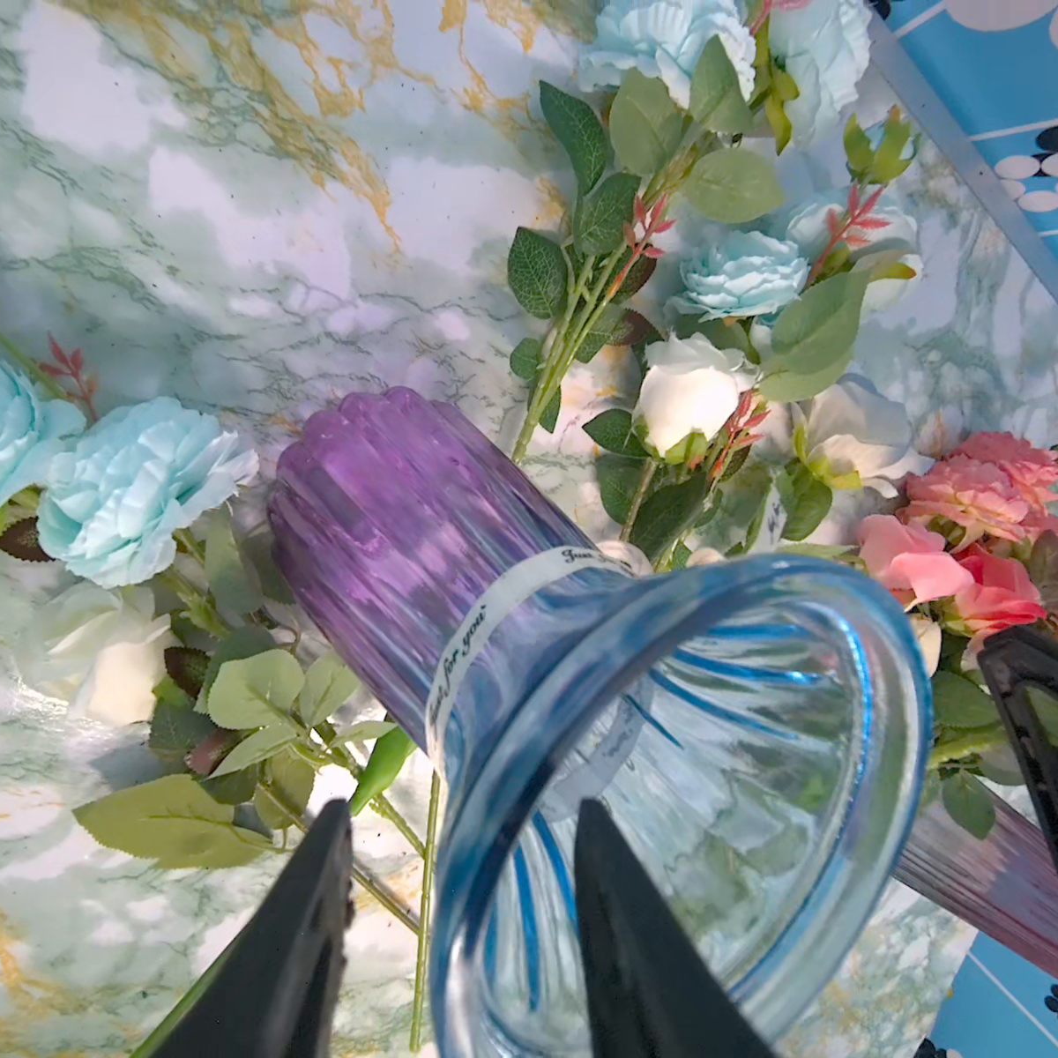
Cutting a strip off one side of this photo to lose the pink flower at <902, 553> but keep the blue flower at <155, 465>, which side should I cut, right or left?
right

Would a robot be mistaken if it reported that the blue flower at <155, 465> appears right of the pink flower at <902, 553> in the camera image?
yes

With focus locked on the pink flower at <902, 553>, does the blue flower at <155, 465> sit behind the focus or in front of the focus?
in front of the focus

Someone says the pink rose at <966, 490> is farther from the camera than the blue flower at <155, 465>. Are they right?
yes

